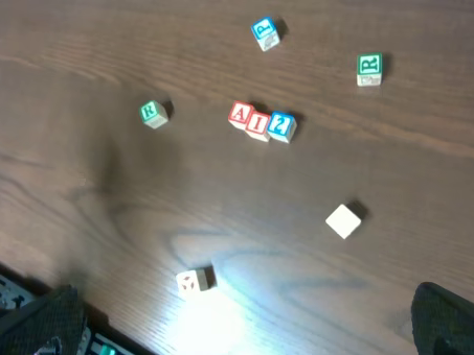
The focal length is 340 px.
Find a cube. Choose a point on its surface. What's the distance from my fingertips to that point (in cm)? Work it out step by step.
Where the fingertips would meet: at (240, 310), depth ≈ 9.5 cm
Cube: at (368, 62), depth ≈ 43.3 cm
Ahead = object depth − fingertip depth = 43.3 − 9.5 = 33.8 cm
Right of the fingertips ≈ 16.3 cm
Down from the fingertips ≈ -19.4 cm
Straight-line distance = √(ahead² + right² + down²) = √(33.8² + 16.3² + (-19.4)²) = 42.2 cm
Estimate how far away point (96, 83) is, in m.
0.626
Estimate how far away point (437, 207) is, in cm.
40.4
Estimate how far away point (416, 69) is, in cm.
44.0
